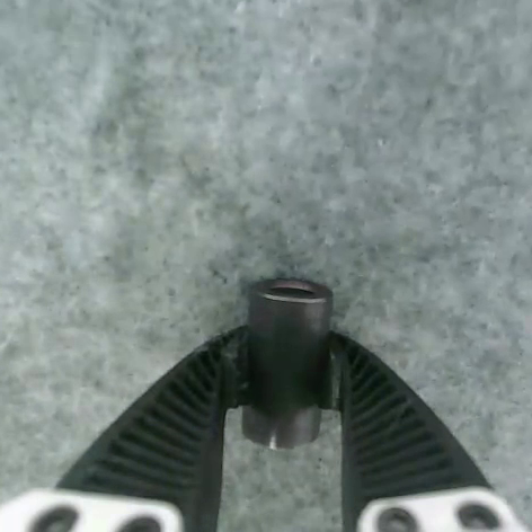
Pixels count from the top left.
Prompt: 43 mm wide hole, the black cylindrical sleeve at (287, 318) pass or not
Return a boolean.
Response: true

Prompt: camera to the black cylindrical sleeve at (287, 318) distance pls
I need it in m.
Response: I'd estimate 0.106 m.

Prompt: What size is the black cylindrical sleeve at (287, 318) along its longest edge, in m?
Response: 0.037 m end to end.

